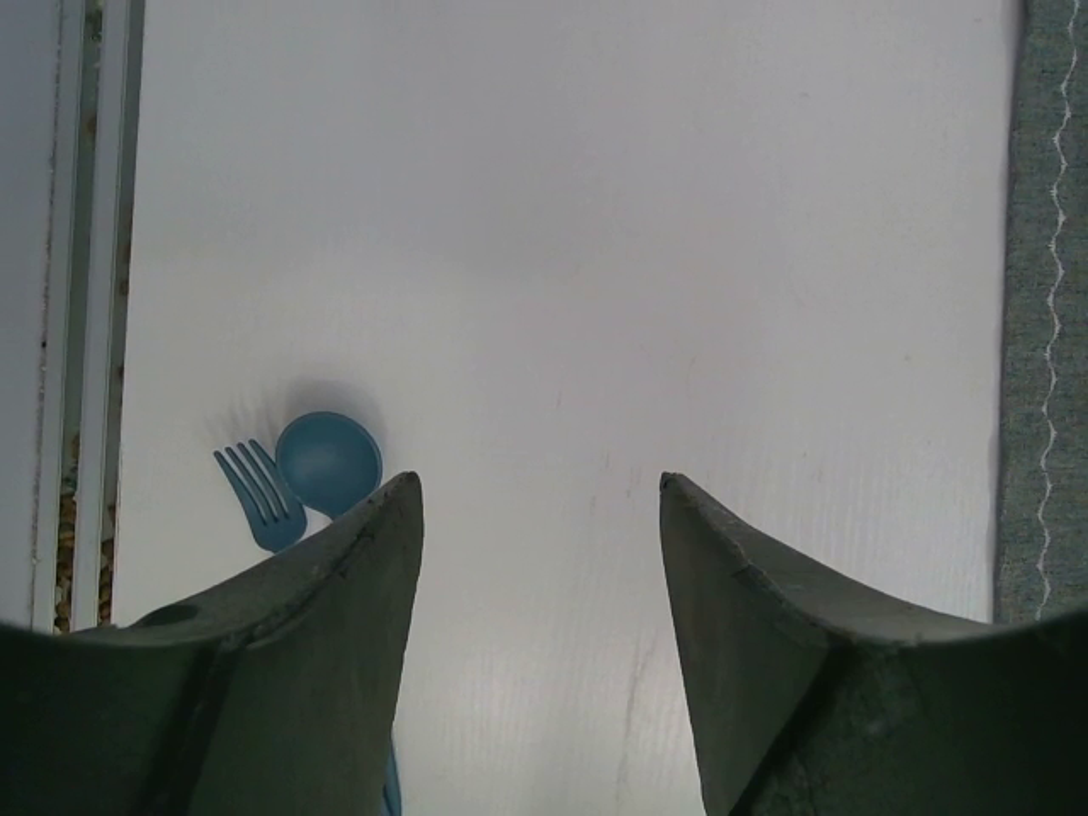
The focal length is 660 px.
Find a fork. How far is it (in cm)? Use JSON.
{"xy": [274, 510], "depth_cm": 27.2}
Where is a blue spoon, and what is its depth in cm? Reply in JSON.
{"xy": [327, 454], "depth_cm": 26.0}
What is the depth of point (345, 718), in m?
0.093
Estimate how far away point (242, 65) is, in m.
0.269
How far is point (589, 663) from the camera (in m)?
0.284
